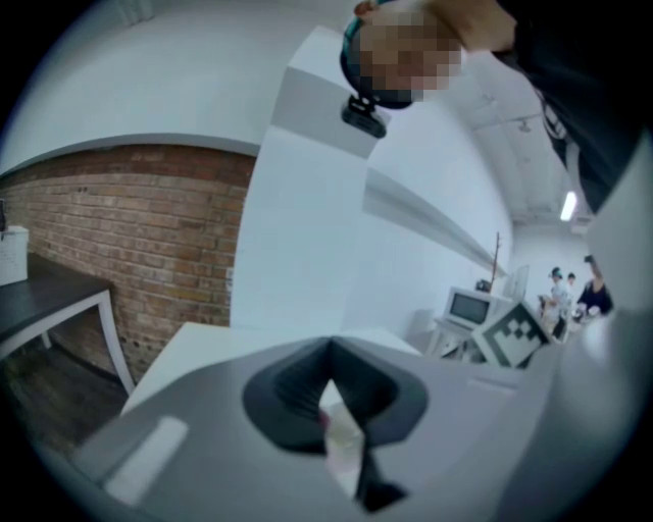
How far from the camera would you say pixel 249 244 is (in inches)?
17.41

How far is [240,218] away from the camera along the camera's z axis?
1.901 ft

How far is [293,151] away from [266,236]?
0.305 m

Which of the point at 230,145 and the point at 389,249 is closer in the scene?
the point at 230,145

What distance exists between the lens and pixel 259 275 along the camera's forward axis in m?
0.463

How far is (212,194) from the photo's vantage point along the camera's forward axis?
52.2 centimetres

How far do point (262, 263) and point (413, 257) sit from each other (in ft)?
3.197

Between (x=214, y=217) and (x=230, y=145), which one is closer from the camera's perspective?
(x=230, y=145)

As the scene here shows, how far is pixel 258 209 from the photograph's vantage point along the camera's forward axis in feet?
1.443

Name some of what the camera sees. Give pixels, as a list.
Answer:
- red brick wall [112, 224]

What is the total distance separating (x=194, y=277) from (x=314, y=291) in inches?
20.41

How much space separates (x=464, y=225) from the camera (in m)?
1.032

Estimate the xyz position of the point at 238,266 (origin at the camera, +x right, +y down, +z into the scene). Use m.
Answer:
(-0.277, 0.020, 0.437)

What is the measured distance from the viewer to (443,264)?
1.197 m

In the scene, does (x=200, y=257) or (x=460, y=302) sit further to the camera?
(x=460, y=302)

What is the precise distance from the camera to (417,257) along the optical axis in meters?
1.023

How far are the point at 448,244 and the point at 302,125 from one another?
146.0 cm

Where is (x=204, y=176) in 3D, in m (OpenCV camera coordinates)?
(-0.515, -0.349, 0.495)
